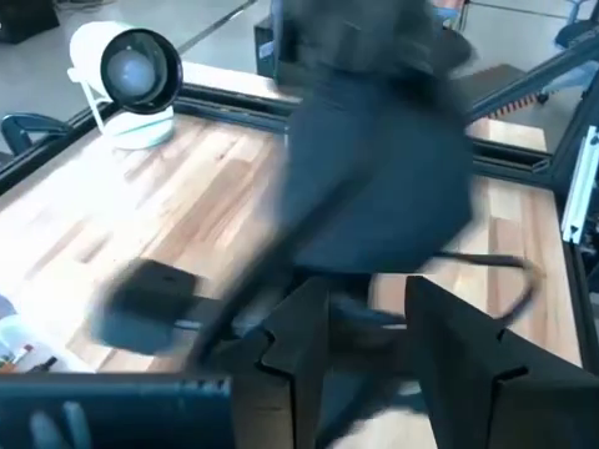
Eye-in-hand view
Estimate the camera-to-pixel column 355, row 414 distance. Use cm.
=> 16.3cm
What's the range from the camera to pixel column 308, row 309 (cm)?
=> 8.3cm
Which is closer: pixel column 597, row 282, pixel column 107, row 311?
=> pixel column 107, row 311
